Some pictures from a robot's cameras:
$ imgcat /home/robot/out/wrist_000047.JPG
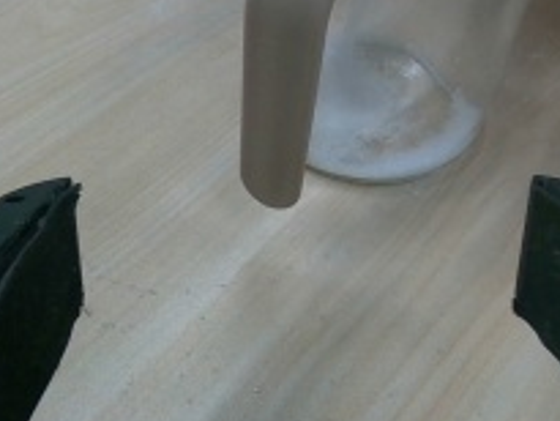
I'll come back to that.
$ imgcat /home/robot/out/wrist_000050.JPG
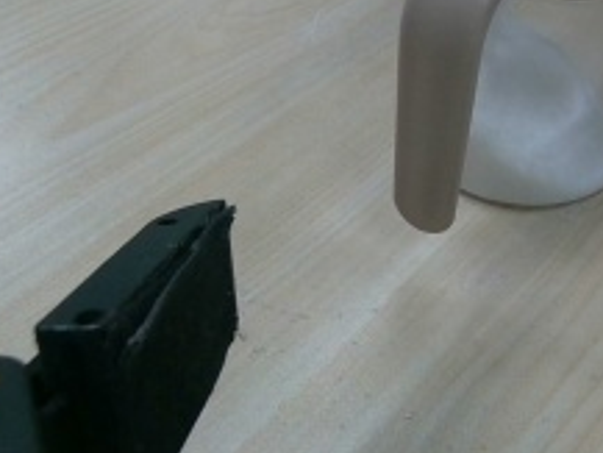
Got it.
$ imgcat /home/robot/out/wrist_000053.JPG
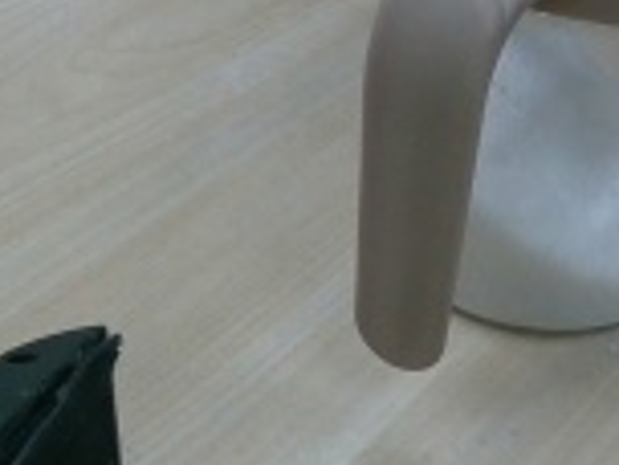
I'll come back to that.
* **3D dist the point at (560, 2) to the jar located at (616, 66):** 18 millimetres
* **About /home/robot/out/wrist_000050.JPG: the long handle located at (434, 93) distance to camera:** 124 millimetres
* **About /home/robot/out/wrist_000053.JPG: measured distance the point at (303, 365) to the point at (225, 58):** 118 millimetres
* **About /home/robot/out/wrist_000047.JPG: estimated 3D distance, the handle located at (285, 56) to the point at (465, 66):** 65 millimetres
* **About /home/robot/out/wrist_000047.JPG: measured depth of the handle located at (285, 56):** 123 millimetres
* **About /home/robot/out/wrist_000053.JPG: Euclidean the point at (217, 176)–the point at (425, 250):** 104 millimetres
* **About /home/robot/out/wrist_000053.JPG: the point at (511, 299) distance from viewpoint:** 184 millimetres
